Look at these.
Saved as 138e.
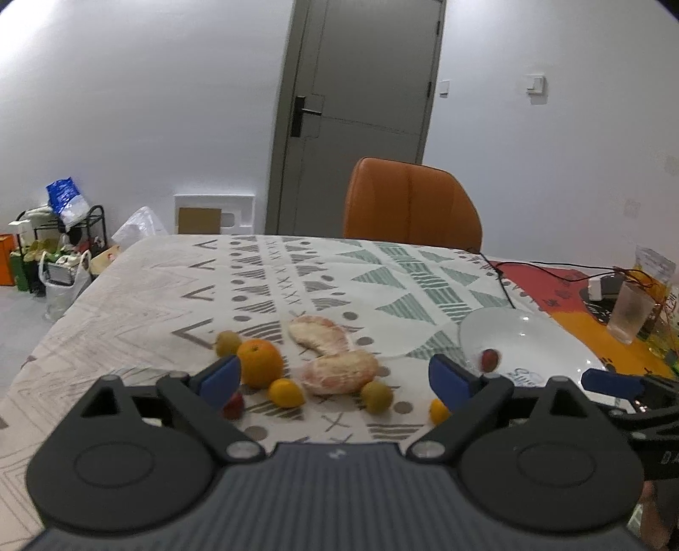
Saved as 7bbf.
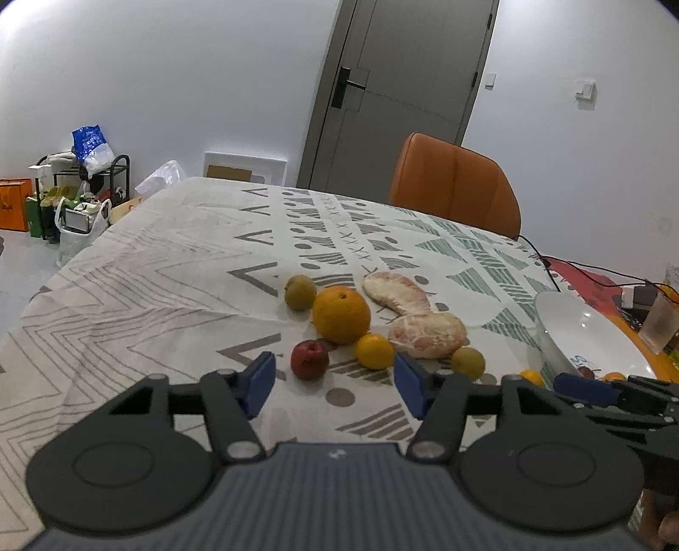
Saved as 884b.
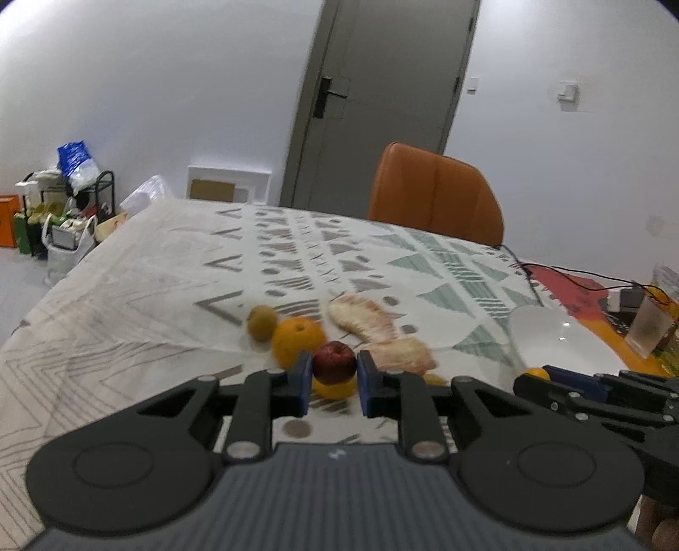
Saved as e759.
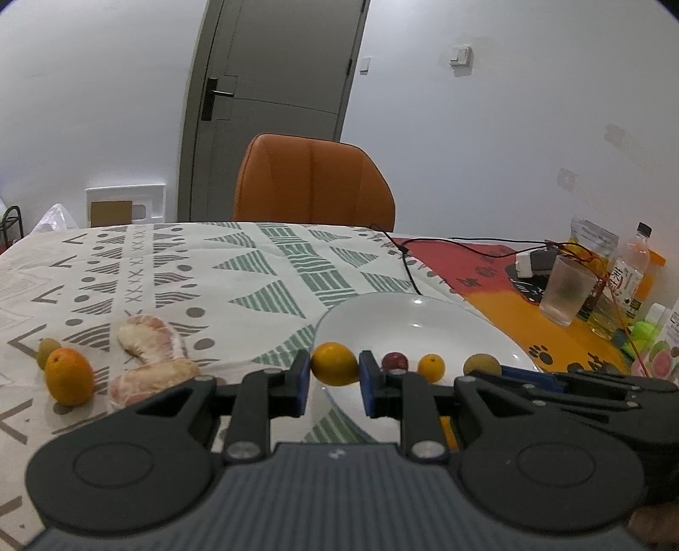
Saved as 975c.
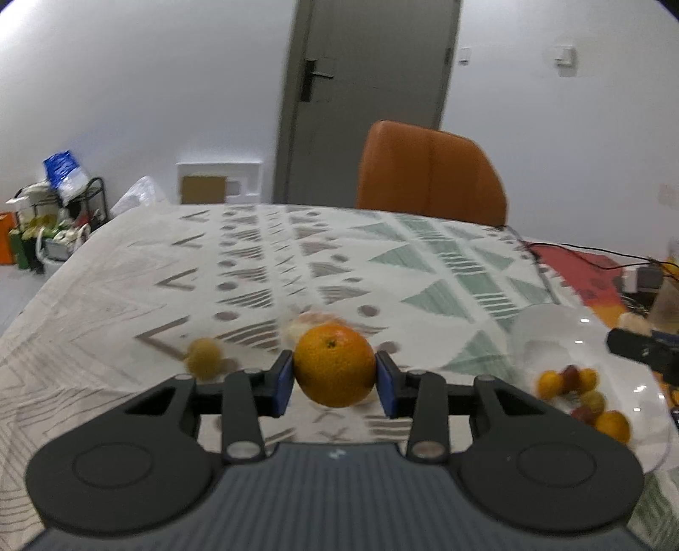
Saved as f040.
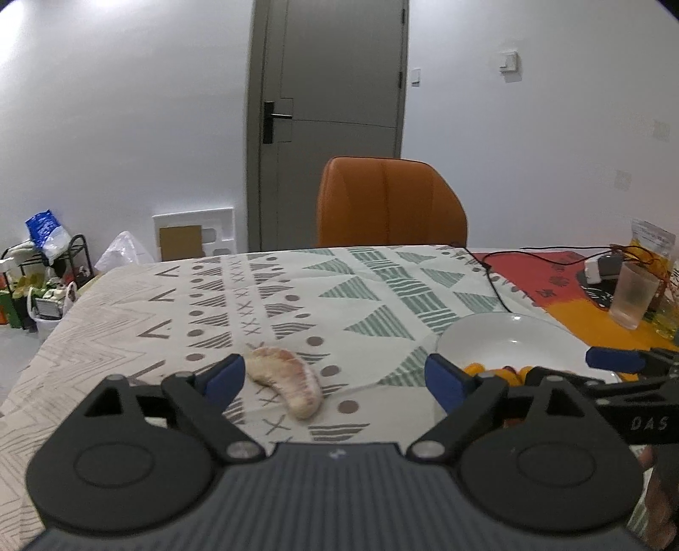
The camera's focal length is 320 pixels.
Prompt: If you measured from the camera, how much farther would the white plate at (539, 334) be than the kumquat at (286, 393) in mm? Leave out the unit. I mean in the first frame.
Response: 111

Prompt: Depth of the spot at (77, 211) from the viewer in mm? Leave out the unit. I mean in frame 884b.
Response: 1221

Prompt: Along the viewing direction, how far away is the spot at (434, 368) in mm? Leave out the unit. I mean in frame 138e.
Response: 128

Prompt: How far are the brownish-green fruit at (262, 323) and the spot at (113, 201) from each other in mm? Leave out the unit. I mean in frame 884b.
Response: 1748

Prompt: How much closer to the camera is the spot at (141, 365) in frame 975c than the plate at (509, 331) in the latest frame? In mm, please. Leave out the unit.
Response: 124

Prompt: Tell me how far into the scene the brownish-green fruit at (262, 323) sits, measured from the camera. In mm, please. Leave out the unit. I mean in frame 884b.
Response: 234

